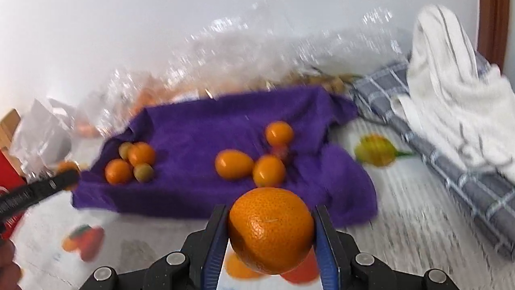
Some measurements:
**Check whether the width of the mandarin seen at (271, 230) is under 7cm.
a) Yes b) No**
a

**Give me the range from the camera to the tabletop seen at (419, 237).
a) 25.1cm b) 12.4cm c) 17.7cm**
c

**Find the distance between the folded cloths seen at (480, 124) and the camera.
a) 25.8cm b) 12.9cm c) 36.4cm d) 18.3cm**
d

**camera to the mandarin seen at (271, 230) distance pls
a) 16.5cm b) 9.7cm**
b

